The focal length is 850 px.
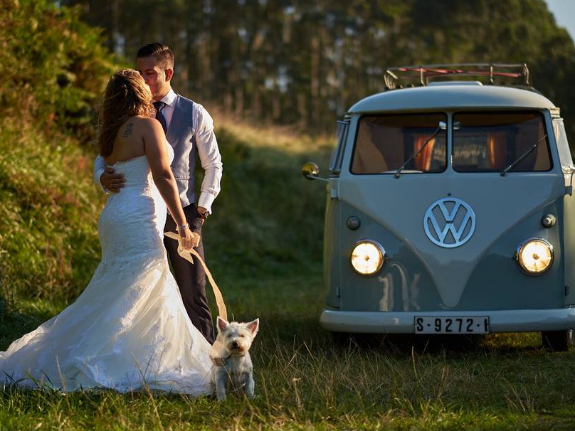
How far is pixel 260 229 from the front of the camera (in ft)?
62.5

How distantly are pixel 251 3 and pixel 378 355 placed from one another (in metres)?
37.2

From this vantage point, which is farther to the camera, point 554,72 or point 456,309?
point 554,72

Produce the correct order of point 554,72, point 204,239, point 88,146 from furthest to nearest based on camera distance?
point 554,72 → point 204,239 → point 88,146

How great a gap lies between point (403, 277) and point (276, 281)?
8.70 m

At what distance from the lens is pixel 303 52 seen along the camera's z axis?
148ft

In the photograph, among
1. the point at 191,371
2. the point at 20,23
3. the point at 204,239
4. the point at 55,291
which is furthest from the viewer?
the point at 204,239

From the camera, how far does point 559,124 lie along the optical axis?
7.58 m

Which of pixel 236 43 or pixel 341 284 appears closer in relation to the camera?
pixel 341 284

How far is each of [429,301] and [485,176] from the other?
1171 mm

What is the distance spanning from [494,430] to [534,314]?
2440 mm

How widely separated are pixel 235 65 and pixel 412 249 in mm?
36306

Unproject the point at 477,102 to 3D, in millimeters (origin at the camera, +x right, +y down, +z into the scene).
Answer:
(1642, -979, 7380)

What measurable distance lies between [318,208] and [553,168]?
1357cm

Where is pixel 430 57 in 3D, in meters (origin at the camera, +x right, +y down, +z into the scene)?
(6.81, -7.56, 40.81)

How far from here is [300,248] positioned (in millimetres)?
19262

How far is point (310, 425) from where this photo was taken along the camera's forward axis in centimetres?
463

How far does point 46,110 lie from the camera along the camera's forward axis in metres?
13.1

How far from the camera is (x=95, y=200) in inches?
476

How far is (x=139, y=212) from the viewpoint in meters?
5.66

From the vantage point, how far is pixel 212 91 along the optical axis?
143 feet

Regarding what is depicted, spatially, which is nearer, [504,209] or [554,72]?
[504,209]

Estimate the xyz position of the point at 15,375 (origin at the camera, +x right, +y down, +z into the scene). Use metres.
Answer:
(-1.77, 1.04, 5.50)
